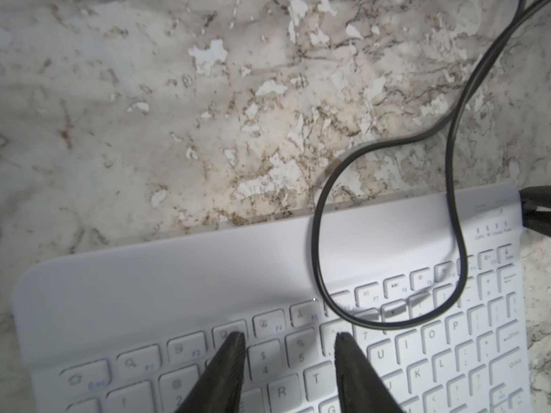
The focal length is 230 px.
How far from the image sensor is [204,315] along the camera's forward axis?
8.5 cm

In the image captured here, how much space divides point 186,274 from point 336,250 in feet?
0.196

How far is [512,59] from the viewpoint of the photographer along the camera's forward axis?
123mm

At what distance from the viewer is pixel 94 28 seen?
80mm

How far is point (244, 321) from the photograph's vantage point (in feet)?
0.287

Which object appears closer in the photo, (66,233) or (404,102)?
(66,233)

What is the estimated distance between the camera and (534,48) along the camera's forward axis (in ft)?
0.415

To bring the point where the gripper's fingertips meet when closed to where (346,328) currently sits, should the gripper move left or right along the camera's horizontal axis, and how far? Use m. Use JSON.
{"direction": "right", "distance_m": 0.026}

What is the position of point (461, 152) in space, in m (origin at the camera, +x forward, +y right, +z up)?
(0.118, 0.098, 0.026)

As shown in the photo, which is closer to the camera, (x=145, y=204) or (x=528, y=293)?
(x=145, y=204)

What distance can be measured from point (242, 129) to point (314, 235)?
0.159 ft

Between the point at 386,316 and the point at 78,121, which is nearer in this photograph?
the point at 78,121

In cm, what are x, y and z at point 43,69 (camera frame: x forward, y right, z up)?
(7.7, -7.3, 4.0)

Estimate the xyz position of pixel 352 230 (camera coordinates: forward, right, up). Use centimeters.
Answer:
(9.9, 3.4, -1.0)

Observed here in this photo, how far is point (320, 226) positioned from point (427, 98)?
8.2 cm

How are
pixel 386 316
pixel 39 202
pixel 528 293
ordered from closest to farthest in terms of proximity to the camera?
pixel 39 202
pixel 386 316
pixel 528 293

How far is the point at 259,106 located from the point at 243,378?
3.86 inches

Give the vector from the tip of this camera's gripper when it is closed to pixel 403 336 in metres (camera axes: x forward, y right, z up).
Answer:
(0.011, 0.056, -0.005)

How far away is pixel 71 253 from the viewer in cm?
8.0

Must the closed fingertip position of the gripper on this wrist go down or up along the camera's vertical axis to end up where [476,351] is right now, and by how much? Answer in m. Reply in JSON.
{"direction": "down", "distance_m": 0.021}

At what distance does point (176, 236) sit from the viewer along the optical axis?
87mm

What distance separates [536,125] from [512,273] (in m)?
0.083

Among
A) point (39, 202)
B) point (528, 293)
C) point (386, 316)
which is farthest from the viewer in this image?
point (528, 293)

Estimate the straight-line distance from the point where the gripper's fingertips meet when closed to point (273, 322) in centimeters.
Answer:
1.1

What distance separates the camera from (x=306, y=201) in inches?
3.86

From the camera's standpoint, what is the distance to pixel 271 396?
0.090m

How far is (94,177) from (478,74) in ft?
0.585
